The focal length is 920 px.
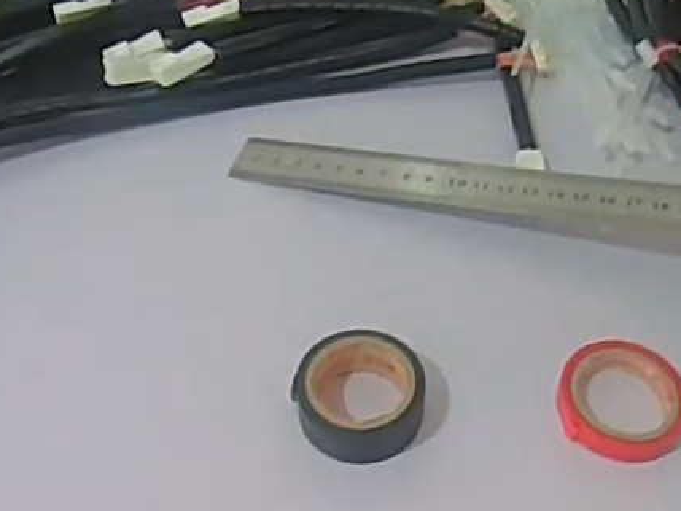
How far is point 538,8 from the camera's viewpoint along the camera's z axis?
0.466 m

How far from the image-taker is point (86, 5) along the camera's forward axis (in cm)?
45.7

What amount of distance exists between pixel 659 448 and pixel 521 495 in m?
0.138

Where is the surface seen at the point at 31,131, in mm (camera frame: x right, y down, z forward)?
(-140, -56, 420)

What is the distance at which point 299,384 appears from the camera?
314 millimetres

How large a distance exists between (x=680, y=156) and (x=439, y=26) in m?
0.129

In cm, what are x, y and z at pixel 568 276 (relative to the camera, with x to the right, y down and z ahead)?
(10.6, 1.0, 42.4)

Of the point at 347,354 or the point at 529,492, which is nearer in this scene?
the point at 347,354

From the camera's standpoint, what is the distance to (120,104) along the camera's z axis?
431 millimetres

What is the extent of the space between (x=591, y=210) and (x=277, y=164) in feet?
0.447

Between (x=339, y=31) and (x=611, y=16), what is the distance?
13.5cm

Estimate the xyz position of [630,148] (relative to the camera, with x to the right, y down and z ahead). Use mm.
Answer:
(125, -46, 398)

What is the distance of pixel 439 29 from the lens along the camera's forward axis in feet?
1.472

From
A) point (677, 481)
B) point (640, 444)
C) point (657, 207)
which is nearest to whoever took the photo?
point (640, 444)

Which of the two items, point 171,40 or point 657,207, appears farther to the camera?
point 171,40

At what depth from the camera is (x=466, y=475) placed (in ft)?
1.436

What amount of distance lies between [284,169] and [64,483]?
0.565 feet

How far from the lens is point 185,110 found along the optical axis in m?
0.440

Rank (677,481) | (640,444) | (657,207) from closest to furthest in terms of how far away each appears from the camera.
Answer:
(640,444), (657,207), (677,481)

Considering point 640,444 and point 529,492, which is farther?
point 529,492

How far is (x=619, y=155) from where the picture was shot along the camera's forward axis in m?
0.405

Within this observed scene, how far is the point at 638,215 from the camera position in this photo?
1.168ft

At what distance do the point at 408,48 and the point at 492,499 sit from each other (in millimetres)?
220
